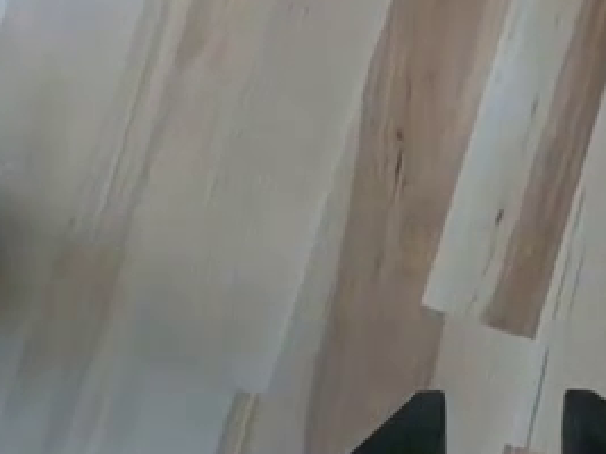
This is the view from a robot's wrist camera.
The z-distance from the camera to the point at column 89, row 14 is 302 millimetres.
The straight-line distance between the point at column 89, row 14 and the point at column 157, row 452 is 164 millimetres.
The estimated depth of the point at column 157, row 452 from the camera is 272 millimetres.
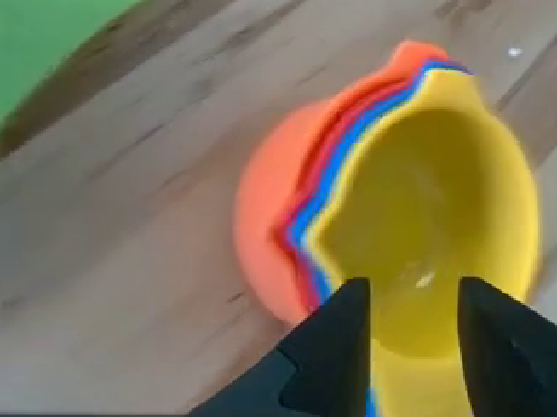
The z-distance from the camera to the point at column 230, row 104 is 182 millimetres.
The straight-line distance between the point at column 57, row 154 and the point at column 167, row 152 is 30 millimetres.
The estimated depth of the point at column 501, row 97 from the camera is 230 millimetres.
